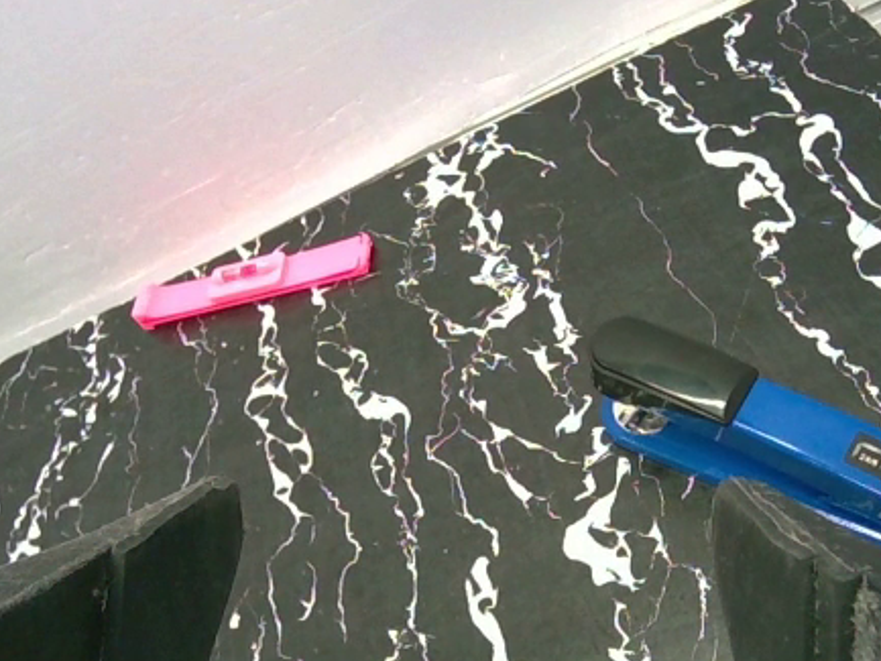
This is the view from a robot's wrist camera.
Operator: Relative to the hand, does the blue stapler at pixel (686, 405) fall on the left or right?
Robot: right
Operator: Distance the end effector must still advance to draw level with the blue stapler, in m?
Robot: about 0.100 m
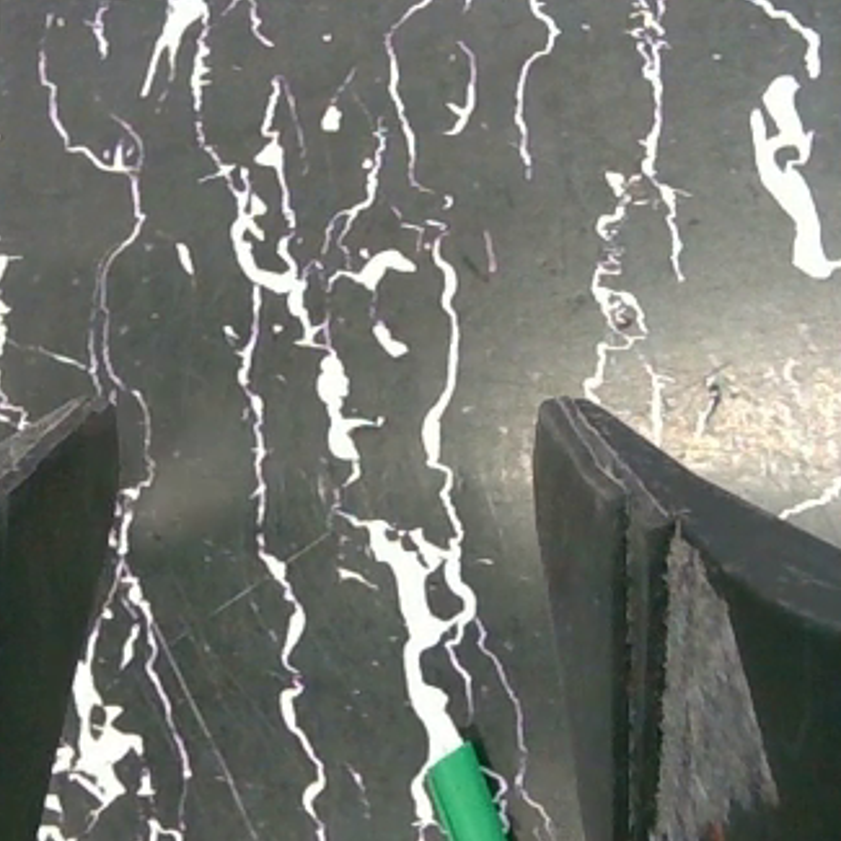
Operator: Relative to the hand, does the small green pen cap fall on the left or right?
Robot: right
